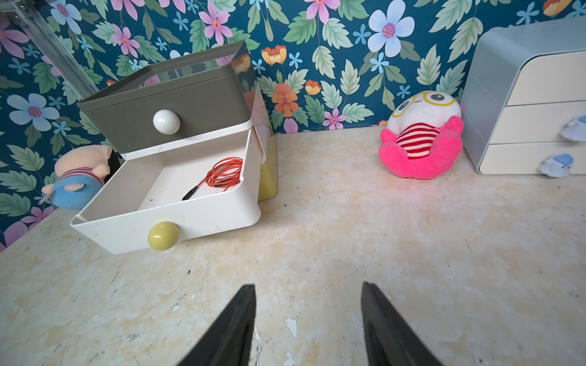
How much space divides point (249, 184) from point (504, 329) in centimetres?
28.7

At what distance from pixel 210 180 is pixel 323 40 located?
1.179 feet

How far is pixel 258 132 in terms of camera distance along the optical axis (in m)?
0.32

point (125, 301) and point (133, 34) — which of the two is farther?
point (133, 34)

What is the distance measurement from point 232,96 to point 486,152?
374mm

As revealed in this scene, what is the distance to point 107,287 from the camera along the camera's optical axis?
316mm

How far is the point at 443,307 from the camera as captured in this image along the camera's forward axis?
0.708 feet

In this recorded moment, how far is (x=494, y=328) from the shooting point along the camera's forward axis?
0.644 ft

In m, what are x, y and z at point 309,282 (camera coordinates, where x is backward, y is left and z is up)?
(-0.261, -0.010, -0.124)

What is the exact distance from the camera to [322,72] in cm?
47.8

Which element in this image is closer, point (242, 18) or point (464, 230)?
point (464, 230)

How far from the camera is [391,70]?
1.485 ft

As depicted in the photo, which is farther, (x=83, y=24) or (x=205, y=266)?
(x=83, y=24)

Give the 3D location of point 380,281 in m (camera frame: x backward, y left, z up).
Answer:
(-0.246, -0.093, -0.116)

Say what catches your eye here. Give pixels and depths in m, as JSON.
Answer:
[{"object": "open white drawer", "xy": [202, 219], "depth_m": 0.230}]

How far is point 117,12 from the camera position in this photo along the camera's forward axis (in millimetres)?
482

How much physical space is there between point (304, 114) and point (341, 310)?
43.4cm

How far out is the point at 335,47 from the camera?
1.456 ft
